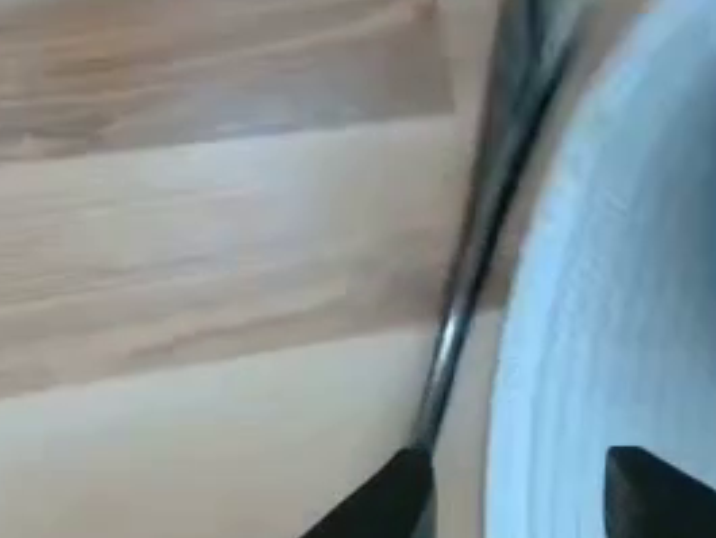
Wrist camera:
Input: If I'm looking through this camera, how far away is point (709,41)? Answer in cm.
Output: Somewhere near 20.3 cm.
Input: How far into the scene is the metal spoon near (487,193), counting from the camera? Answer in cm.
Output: I'd estimate 19.0 cm.
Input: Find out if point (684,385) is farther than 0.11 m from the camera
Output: Yes
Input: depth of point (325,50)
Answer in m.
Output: I'd estimate 0.189 m.
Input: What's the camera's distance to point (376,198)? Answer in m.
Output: 0.186 m.
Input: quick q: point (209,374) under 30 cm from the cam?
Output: Yes
